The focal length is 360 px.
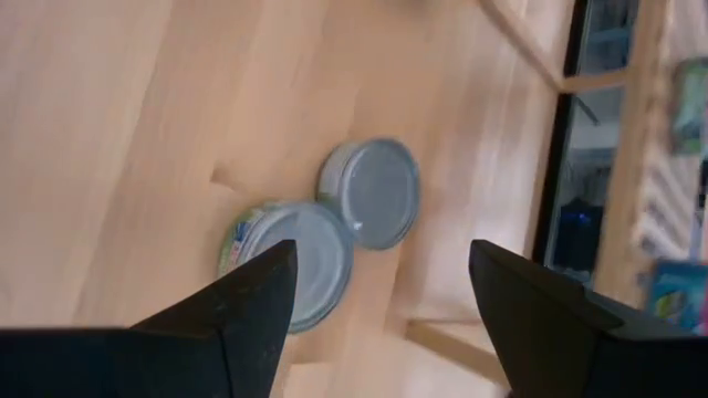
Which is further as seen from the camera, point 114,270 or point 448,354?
point 448,354

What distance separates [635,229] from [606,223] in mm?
17

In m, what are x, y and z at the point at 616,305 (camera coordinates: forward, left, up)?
(0.065, -0.048, -0.020)

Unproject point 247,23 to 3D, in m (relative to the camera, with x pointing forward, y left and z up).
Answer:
(0.230, 0.068, 0.111)

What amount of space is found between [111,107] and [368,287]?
0.227 metres

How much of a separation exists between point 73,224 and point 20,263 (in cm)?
2.6

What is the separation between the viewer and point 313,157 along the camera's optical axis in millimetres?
268

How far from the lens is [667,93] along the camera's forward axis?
280 millimetres

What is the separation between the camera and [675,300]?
0.254 m

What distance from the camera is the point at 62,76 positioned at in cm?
17.2

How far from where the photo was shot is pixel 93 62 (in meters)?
0.179

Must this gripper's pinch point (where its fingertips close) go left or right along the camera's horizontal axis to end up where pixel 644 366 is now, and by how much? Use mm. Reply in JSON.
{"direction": "right", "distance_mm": 33}

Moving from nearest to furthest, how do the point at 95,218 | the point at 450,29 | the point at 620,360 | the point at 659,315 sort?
the point at 620,360
the point at 95,218
the point at 659,315
the point at 450,29

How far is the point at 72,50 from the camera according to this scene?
17.4cm

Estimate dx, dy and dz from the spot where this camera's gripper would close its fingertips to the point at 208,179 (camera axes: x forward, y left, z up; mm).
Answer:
(111, 99, 29)

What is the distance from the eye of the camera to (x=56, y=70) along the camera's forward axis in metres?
0.170

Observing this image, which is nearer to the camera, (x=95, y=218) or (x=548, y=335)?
(x=548, y=335)

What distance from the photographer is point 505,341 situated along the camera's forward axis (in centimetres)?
9.3

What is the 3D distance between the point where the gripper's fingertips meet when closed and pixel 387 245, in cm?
17.4

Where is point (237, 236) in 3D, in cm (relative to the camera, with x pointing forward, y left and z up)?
(21.9, 7.0, -2.4)

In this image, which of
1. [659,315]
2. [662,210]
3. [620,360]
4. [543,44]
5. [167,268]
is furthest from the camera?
[543,44]

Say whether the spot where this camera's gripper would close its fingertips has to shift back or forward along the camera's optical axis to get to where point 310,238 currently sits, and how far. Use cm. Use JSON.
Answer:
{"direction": "forward", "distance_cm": 12.4}

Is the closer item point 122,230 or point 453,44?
point 122,230

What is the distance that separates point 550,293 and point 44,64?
0.734ft

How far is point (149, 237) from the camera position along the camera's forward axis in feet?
0.658

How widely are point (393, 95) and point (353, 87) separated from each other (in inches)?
1.83

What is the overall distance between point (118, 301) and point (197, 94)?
0.124 metres
